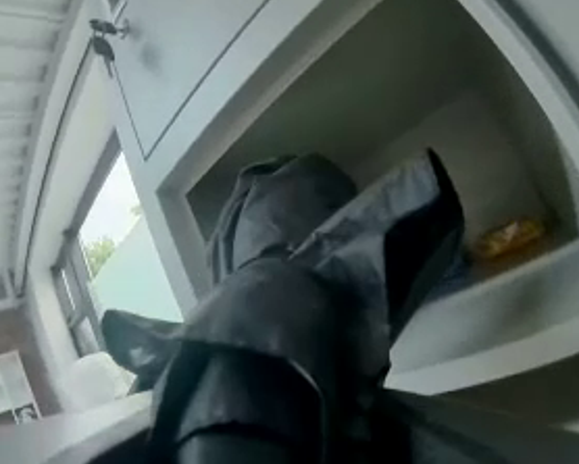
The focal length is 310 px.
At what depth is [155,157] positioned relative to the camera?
0.247 m

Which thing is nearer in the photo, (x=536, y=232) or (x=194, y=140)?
(x=194, y=140)

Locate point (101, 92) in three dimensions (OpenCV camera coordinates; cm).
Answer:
(-101.8, -76.4, 147.2)

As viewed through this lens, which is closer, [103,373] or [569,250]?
[569,250]

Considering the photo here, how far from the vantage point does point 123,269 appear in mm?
1989

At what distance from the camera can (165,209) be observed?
251mm

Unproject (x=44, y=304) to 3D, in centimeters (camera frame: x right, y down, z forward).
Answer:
(-276.3, 82.0, 295.6)

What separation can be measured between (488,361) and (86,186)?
269.3 centimetres

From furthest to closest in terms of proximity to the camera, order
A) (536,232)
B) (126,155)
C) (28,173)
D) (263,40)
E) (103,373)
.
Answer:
(28,173) → (103,373) → (536,232) → (126,155) → (263,40)

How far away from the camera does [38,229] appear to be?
2.373 metres

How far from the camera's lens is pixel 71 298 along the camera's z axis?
2.950m

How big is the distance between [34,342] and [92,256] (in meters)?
2.170

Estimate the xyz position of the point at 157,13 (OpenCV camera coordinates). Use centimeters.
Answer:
(-11.2, -18.8, 22.5)

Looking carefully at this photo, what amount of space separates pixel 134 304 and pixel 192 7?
2138 millimetres

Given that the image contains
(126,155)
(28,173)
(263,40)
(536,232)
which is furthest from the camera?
(28,173)

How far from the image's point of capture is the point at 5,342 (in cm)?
299.6

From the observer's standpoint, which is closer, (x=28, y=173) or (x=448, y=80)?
(x=448, y=80)

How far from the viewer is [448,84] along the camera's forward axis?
409 millimetres

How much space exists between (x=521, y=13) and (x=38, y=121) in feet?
7.561

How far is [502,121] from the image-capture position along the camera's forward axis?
0.407 m

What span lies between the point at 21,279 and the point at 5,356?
101.2 cm

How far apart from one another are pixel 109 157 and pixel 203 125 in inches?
83.19

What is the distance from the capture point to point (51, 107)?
4.816 ft
